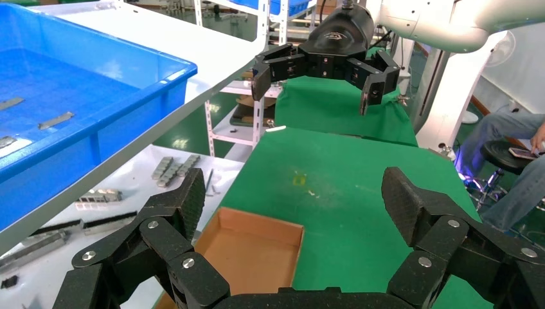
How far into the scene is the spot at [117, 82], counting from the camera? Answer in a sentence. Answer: The spot at [117, 82] sits about 45.7 centimetres away.
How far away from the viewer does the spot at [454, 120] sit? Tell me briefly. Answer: 180.6 centimetres from the camera.
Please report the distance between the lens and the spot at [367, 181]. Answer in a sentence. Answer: The spot at [367, 181] sits about 75.8 centimetres away.
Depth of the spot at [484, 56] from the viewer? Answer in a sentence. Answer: The depth is 158.6 centimetres.
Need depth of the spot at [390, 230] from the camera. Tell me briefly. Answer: 62.0 centimetres.
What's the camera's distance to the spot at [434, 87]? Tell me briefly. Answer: Roughly 177.6 centimetres.
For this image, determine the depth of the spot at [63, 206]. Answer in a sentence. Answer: Its depth is about 27.8 centimetres.
